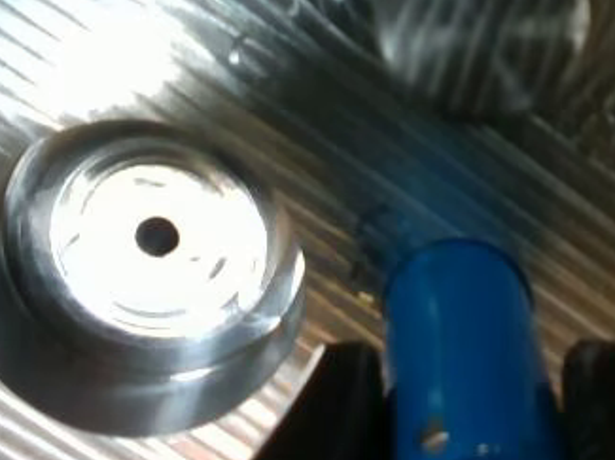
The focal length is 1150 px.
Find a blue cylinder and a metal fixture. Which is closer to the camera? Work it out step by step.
Blue cylinder: at (475, 409), depth ≈ 9.9 cm
Metal fixture: at (135, 269), depth ≈ 14.0 cm
Depths: 9.9 < 14.0
Closer to the camera: blue cylinder
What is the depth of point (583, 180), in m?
0.14
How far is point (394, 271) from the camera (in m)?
0.14
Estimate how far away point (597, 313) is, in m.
0.14
